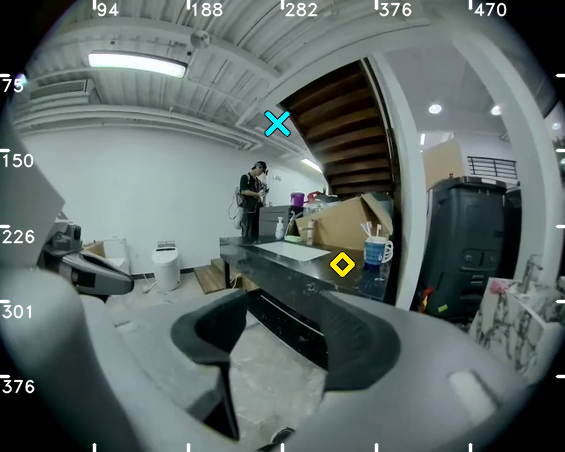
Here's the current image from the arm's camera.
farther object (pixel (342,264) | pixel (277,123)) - Pixel (277,123).
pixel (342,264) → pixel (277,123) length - 2.67 metres.
